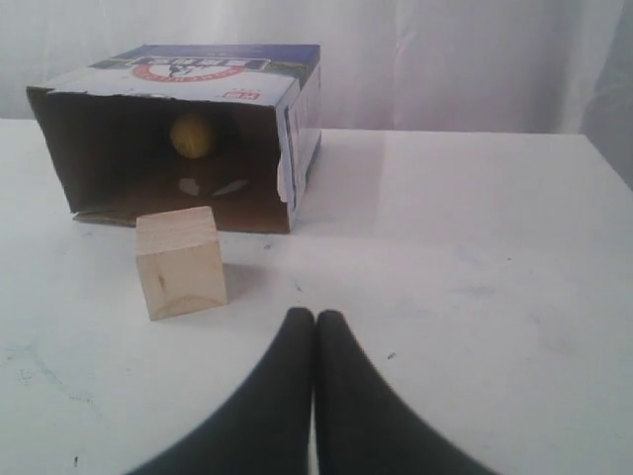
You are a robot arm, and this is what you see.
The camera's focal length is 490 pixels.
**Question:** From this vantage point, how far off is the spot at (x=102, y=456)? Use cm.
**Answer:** Roughly 29.1 cm.

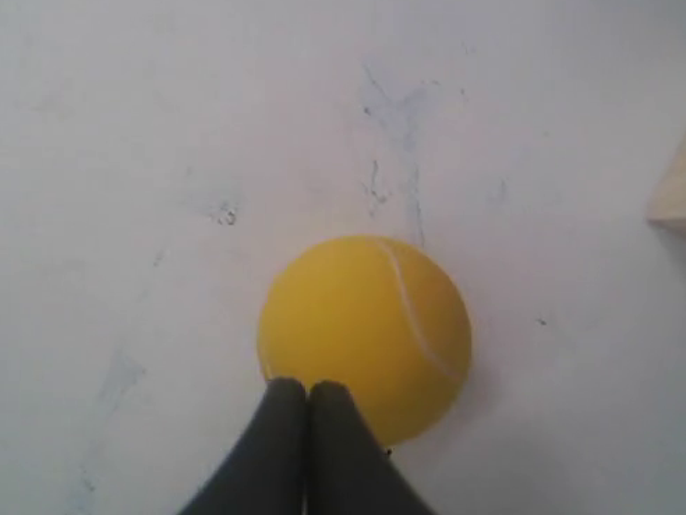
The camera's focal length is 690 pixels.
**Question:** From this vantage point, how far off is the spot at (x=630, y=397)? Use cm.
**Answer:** Roughly 22.8 cm.

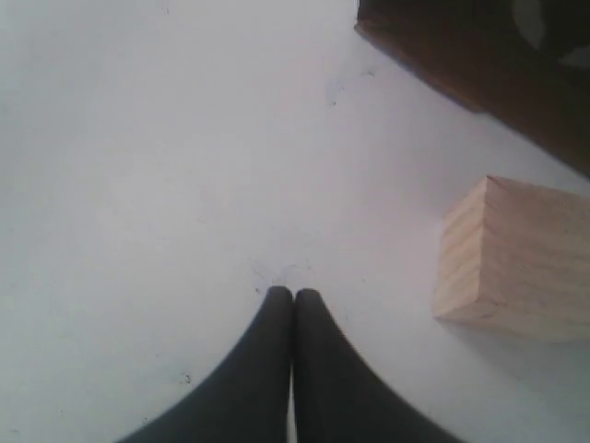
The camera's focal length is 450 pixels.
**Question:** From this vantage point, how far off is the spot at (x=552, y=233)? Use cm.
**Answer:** Roughly 20.6 cm.

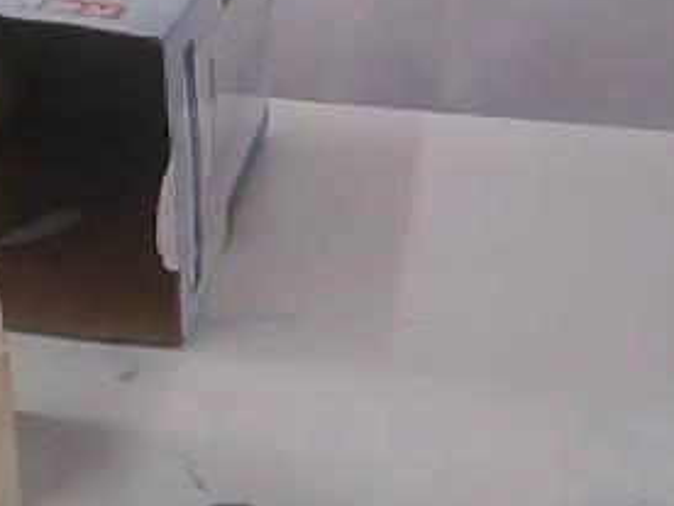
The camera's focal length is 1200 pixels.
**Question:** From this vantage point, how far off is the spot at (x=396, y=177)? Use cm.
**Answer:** Roughly 64.9 cm.

